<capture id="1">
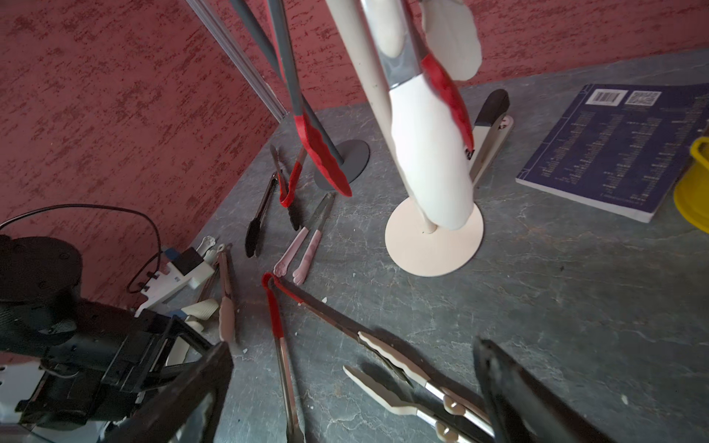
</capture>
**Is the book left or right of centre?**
Right.

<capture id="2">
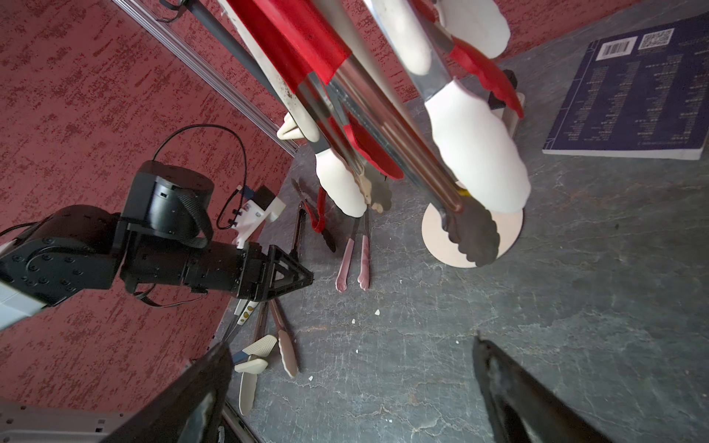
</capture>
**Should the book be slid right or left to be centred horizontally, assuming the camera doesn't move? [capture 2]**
Left.

